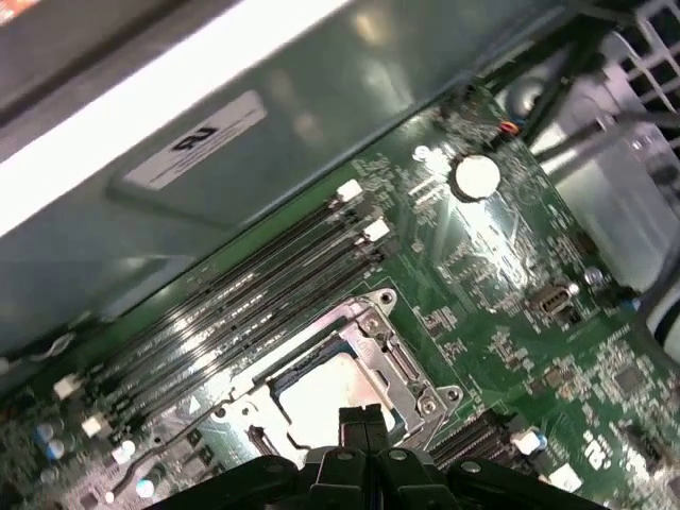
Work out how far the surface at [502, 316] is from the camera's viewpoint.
0.199 meters.
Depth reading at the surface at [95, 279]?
0.129 meters.
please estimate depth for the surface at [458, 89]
0.192 meters.
